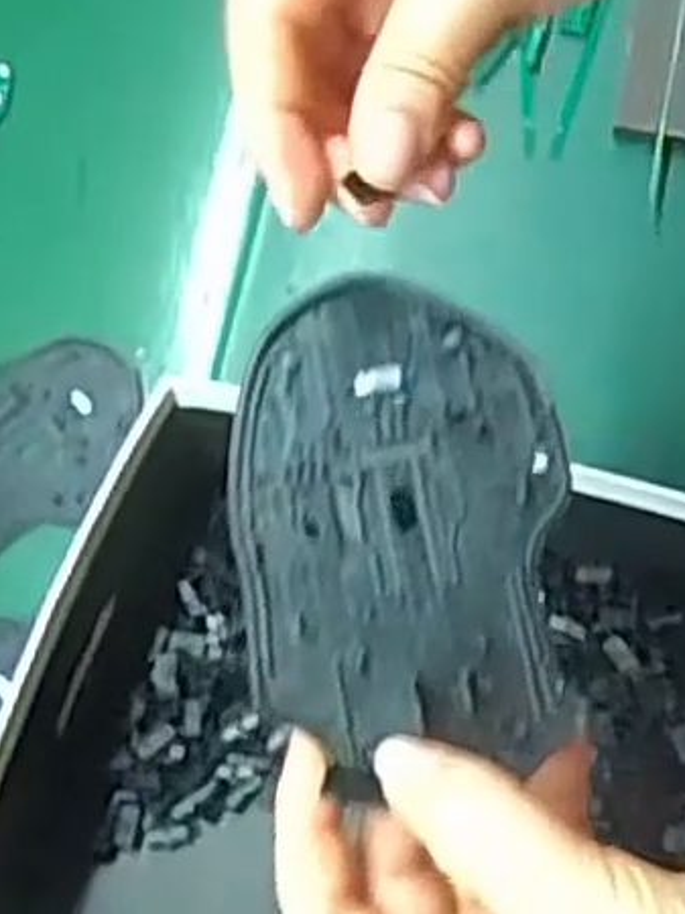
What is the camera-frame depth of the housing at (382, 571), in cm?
31.8
